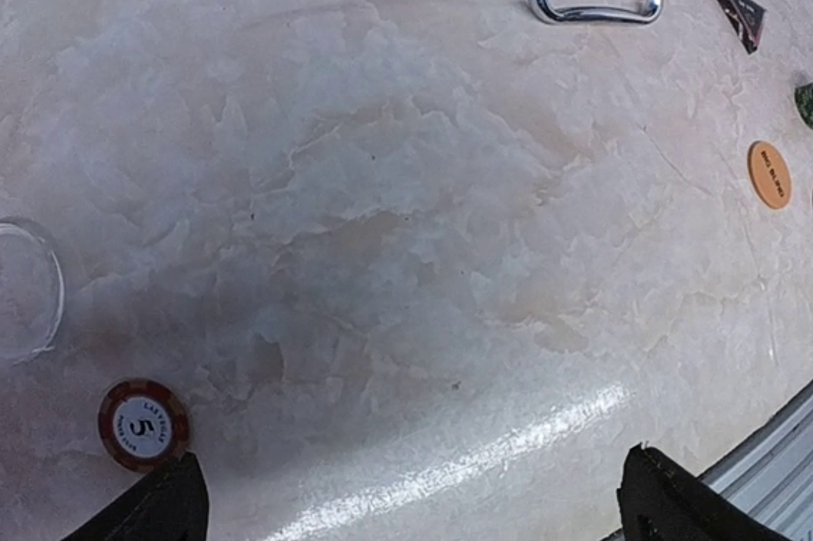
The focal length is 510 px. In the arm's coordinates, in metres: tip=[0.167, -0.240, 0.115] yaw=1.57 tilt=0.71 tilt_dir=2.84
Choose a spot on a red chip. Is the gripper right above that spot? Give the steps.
Red chip: pixel (143, 428)
Going straight down, the gripper lands at: (344, 418)
Gap right in the picture ≈ -0.084 m
Gap up in the picture ≈ -0.006 m
Picture right, in the arm's axes = (cos(yaw), sin(yaw)) = (cos(1.57), sin(1.57)) = (0.001, 1.000)
Picture up, in the arm's axes = (-sin(yaw), cos(yaw)) = (-1.000, 0.001)
Move = gap right * picture right + gap up * picture up = -0.084 * (0.001, 1.000) + (-0.006) * (-1.000, 0.001) = (0.006, -0.084) m
Target = tip + move = (0.167, -0.240) + (0.006, -0.084) = (0.173, -0.324) m
Length of the move = sqrt(0.006^2 + (-0.084)^2) = 0.084 m
Lined up (within 0.02 m)? 0.084 >= 0.02, so no
